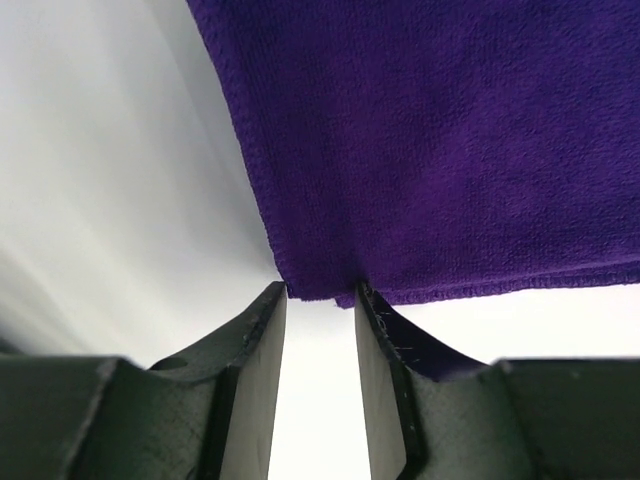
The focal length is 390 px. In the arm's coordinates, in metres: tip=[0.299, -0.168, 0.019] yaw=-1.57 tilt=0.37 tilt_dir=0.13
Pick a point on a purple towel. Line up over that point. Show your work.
Purple towel: at (441, 149)
Where the gripper would land: (318, 289)
Gap right in the image ≈ 0.036 m
Gap up in the image ≈ 0.057 m
Image right, in the arm's axes = (cos(yaw), sin(yaw)) = (cos(-1.57), sin(-1.57)) = (0.001, -1.000)
Image up, in the arm's axes = (-sin(yaw), cos(yaw)) = (1.000, 0.001)
Move = gap right * image right + gap up * image up = 0.036 * (0.001, -1.000) + 0.057 * (1.000, 0.001) = (0.057, -0.036) m
Goal = tip + move = (0.299, -0.168) + (0.057, -0.036) = (0.356, -0.204) m
Distance to move = sqrt(0.057^2 + (-0.036)^2) = 0.067 m
Lined up before moving (within 0.02 m)? 0.067 >= 0.02, so no
